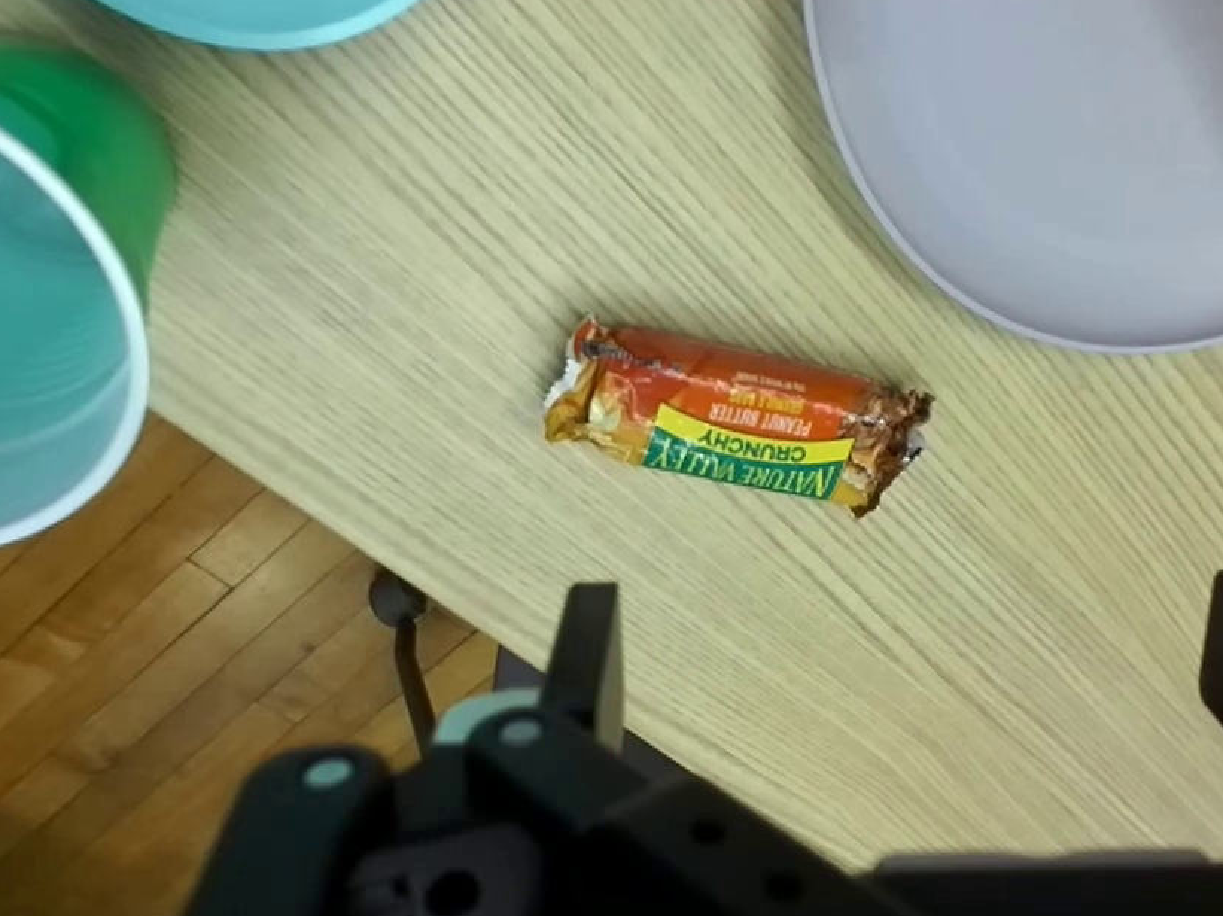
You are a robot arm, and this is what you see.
**Question:** How far is the table located at (417,198) from me, looking through this camera? Tell me briefly.
**Answer:** Close to 31.1 cm.

**Question:** width of the snack bar located at (739,414)? Tell me briefly.
**Answer:** Approximately 4.2 cm.

**Question:** What's the real length of the snack bar located at (739,414), longest dimension? Tell me briefly.
**Answer:** 11.8 cm, roughly.

**Question:** What depth does the camera see the grey plate located at (1162,152) at? Tell me briefly.
**Answer:** 34.1 cm from the camera.

